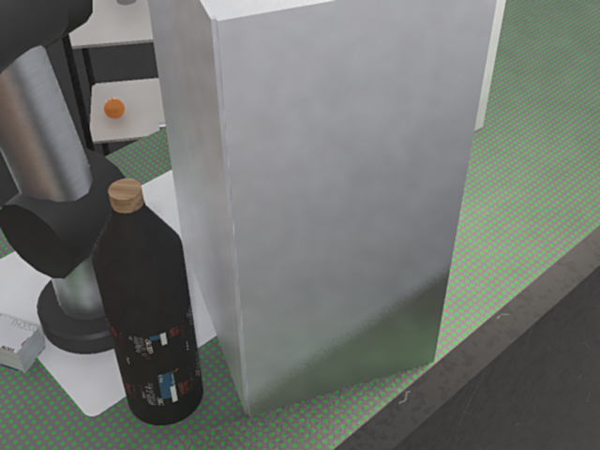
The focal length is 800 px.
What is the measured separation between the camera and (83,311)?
0.965m

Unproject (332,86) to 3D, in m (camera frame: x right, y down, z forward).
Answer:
(0.026, -0.112, 0.651)

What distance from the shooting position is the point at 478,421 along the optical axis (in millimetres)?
486

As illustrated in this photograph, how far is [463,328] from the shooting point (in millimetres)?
1007

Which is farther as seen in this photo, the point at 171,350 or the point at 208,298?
the point at 208,298

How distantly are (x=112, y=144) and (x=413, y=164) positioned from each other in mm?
2209

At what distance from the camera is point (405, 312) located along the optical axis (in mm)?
886

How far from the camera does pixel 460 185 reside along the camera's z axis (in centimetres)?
78.1

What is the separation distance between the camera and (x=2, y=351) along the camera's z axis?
0.942m

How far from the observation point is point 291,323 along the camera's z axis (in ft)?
2.721

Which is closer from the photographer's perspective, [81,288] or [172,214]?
[81,288]

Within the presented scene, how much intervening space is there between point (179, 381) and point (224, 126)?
0.338 metres

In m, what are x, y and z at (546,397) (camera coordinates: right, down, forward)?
(0.177, 0.124, 0.576)

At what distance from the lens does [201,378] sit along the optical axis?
3.010 ft

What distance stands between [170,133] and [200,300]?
22.3 centimetres

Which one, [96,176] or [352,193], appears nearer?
[352,193]

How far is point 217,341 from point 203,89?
410mm
